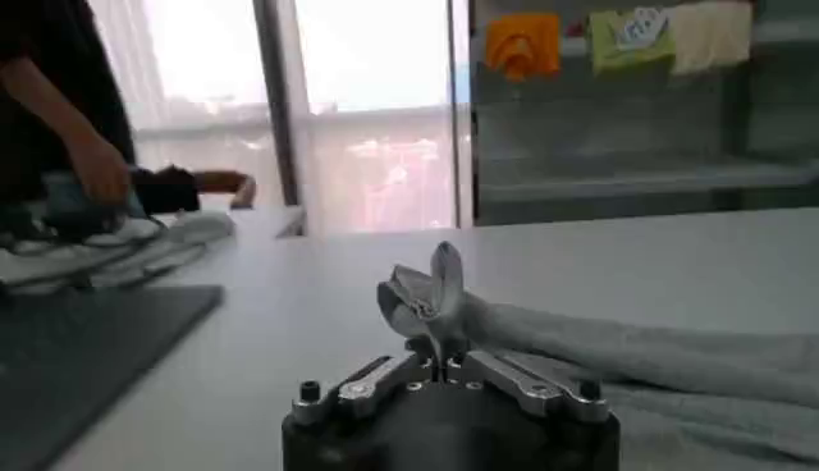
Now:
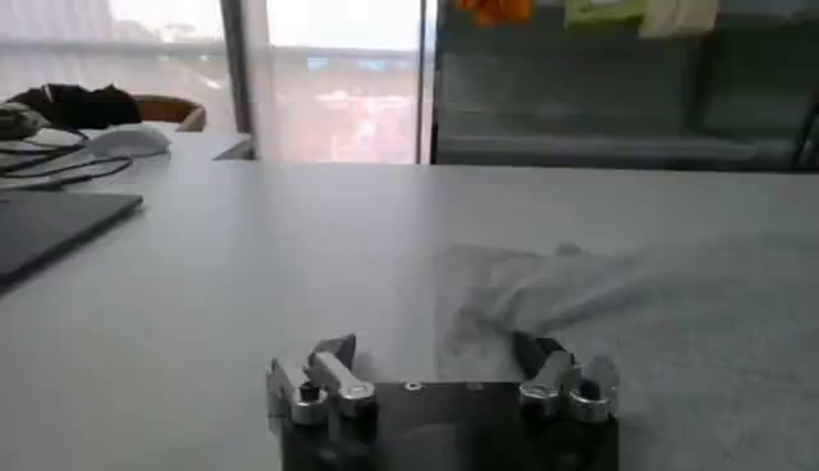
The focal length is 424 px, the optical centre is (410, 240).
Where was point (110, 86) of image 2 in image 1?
[171, 166]
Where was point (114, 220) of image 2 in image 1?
[205, 312]
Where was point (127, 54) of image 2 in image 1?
[185, 136]
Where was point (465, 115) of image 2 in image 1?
[502, 164]
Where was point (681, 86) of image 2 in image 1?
[721, 114]
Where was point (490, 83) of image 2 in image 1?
[524, 131]
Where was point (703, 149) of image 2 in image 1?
[755, 177]
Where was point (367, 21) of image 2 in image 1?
[400, 84]
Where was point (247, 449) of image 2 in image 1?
out of view
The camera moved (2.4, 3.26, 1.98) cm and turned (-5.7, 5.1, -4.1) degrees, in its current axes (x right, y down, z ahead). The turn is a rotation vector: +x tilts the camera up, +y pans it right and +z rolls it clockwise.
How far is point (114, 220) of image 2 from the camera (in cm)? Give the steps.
In image 1: (205, 312)
Lens distortion: small
Without the rotation = (205, 312) rotated by (5.7, -5.1, 4.1) degrees = (155, 255)
Parallax in x = 155 - 114 = 41 px
Pixels from centre = 155 - 410 = -255 px
Depth = (focal length * move right - pixels from centre * move ahead) / parallax = (424 * 2.4 - (-255) * 1.98) / 41 = (1017.6 - (-504.9)) / 41 = 1522.5 / 41 = 37.1 cm
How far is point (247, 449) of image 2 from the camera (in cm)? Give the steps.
In image 1: out of view, so can't triangulate
Estimated depth: about 17.1 cm
